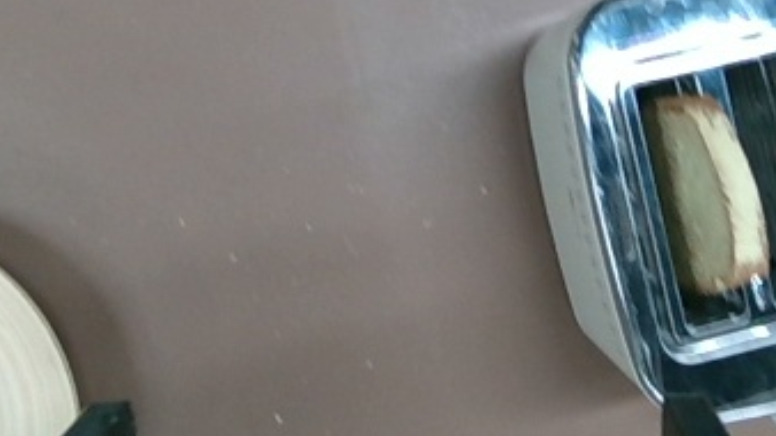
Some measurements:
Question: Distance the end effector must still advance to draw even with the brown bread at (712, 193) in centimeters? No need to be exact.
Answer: 29 centimeters

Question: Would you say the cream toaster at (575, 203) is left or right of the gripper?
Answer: right

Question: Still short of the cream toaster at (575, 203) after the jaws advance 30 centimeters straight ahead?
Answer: yes

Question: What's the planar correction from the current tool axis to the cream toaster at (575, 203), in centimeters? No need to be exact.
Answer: right by 8 centimeters and down by 5 centimeters

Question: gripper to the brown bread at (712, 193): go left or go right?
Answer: right

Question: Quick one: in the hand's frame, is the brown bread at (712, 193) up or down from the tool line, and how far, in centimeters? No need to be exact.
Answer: down by 3 centimeters

